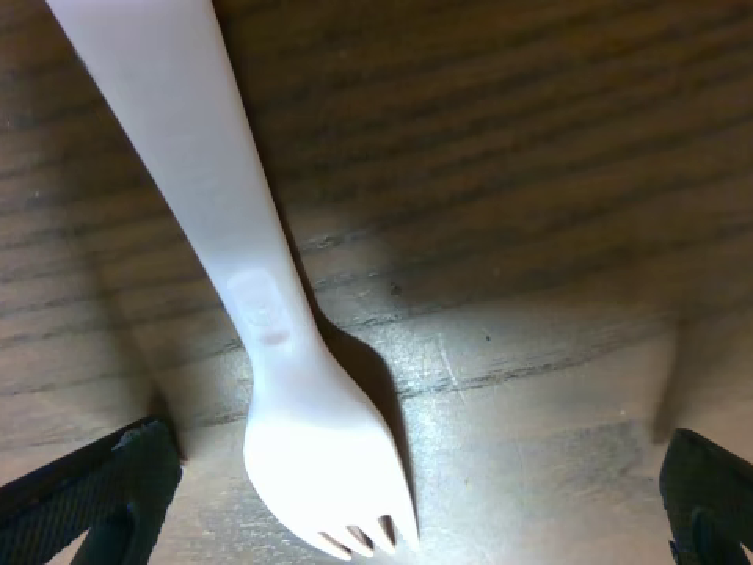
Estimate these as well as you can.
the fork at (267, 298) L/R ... Left.
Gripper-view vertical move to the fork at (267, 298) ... Up.
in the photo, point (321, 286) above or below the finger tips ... Above.
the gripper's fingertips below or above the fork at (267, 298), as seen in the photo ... Below.
